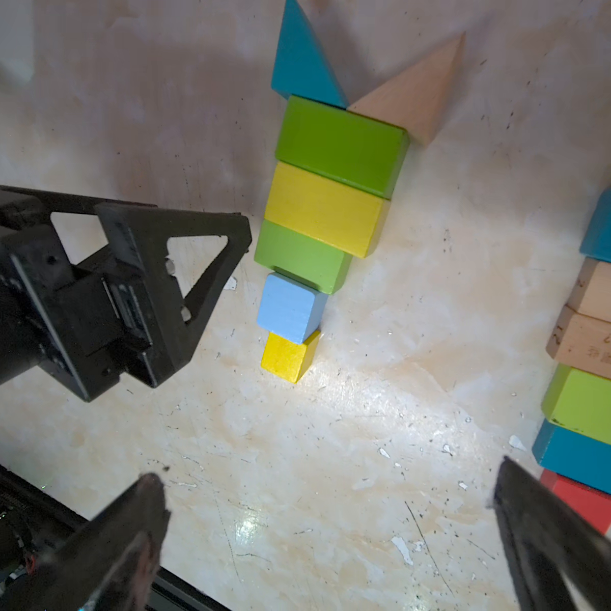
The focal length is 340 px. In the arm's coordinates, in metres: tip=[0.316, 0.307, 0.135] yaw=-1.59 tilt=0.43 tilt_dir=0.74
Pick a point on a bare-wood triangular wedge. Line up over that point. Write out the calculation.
Bare-wood triangular wedge: pixel (414, 96)
Where the gripper would land: (392, 351)
Offset right in the image ≈ 0.010 m
Offset up in the image ≈ 0.123 m
Image right, in the arm's axes = (cos(yaw), sin(yaw)) = (cos(-1.59), sin(-1.59)) = (-0.019, -1.000)
Image up, in the arm's axes = (-sin(yaw), cos(yaw)) = (1.000, -0.019)
Move = offset right × image right + offset up × image up = 0.010 × (-0.019, -1.000) + 0.123 × (1.000, -0.019) = (0.123, -0.012) m
Target = tip + move = (0.316, 0.307) + (0.123, -0.012) = (0.439, 0.295) m
Distance to move = √(0.123² + (-0.012)²) = 0.124 m
Lined up to begin with (within 0.02 m)? 0.124 ≥ 0.02, so no
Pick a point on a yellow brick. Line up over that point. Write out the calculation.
Yellow brick: pixel (325, 209)
Where the gripper would land: (392, 351)
Offset right in the image ≈ -0.033 m
Offset up in the image ≈ 0.077 m
Image right, in the arm's axes = (cos(yaw), sin(yaw)) = (cos(-1.59), sin(-1.59)) = (-0.019, -1.000)
Image up, in the arm's axes = (-sin(yaw), cos(yaw)) = (1.000, -0.019)
Move = offset right × image right + offset up × image up = -0.033 × (-0.019, -1.000) + 0.077 × (1.000, -0.019) = (0.078, 0.032) m
Target = tip + move = (0.316, 0.307) + (0.078, 0.032) = (0.394, 0.339) m
Distance to move = √(0.078² + 0.032²) = 0.084 m
Lined up to begin with (within 0.02 m)? 0.084 ≥ 0.02, so no
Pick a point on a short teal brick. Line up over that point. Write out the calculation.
Short teal brick: pixel (593, 464)
Where the gripper would land: (392, 351)
Offset right in the image ≈ 0.105 m
Offset up in the image ≈ -0.042 m
Image right, in the arm's axes = (cos(yaw), sin(yaw)) = (cos(-1.59), sin(-1.59)) = (-0.019, -1.000)
Image up, in the arm's axes = (-sin(yaw), cos(yaw)) = (1.000, -0.019)
Move = offset right × image right + offset up × image up = 0.105 × (-0.019, -1.000) + (-0.042) × (1.000, -0.019) = (-0.044, -0.104) m
Target = tip + move = (0.316, 0.307) + (-0.044, -0.104) = (0.272, 0.203) m
Distance to move = √((-0.044)² + (-0.104)²) = 0.113 m
Lined up to begin with (within 0.02 m)? 0.113 ≥ 0.02, so no
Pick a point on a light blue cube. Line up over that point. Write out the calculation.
Light blue cube: pixel (290, 306)
Where the gripper would land: (392, 351)
Offset right in the image ≈ -0.054 m
Offset up in the image ≈ 0.028 m
Image right, in the arm's axes = (cos(yaw), sin(yaw)) = (cos(-1.59), sin(-1.59)) = (-0.019, -1.000)
Image up, in the arm's axes = (-sin(yaw), cos(yaw)) = (1.000, -0.019)
Move = offset right × image right + offset up × image up = -0.054 × (-0.019, -1.000) + 0.028 × (1.000, -0.019) = (0.029, 0.053) m
Target = tip + move = (0.316, 0.307) + (0.029, 0.053) = (0.345, 0.360) m
Distance to move = √(0.029² + 0.053²) = 0.060 m
Lined up to begin with (within 0.02 m)? 0.060 ≥ 0.02, so no
